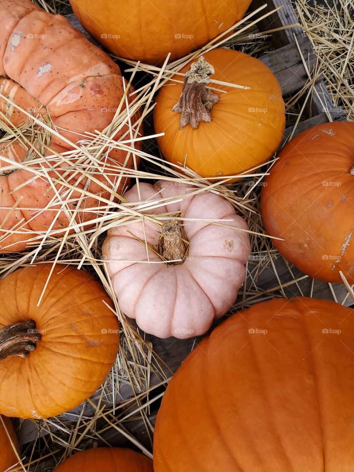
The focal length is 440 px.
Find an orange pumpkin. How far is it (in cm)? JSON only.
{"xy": [221, 115], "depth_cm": 62.4}
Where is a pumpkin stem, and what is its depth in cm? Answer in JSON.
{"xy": [195, 95], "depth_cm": 59.4}
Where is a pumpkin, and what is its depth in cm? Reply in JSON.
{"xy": [190, 252], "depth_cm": 65.5}
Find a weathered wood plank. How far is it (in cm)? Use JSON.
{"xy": [291, 65], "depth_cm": 74.5}
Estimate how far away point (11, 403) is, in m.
0.631
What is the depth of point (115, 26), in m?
0.636
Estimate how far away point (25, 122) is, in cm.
64.4
